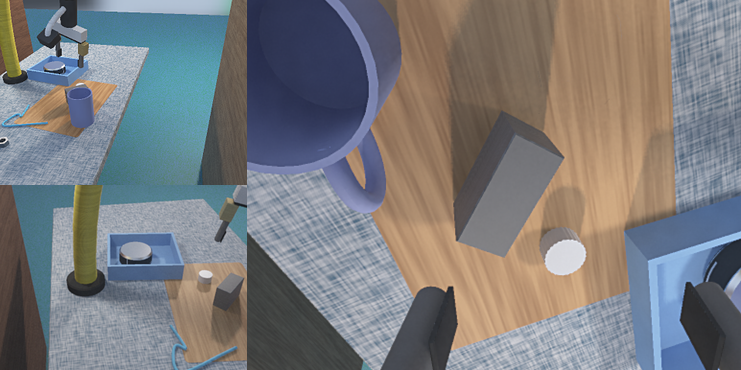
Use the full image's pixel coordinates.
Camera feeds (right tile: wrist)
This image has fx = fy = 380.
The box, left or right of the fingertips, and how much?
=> left by 2.8 cm
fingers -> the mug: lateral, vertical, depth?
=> left by 12.9 cm; up by 6.1 cm; forward by 11.2 cm
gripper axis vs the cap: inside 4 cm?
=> no
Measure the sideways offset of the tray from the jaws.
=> right by 12.6 cm
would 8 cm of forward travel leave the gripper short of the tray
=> yes
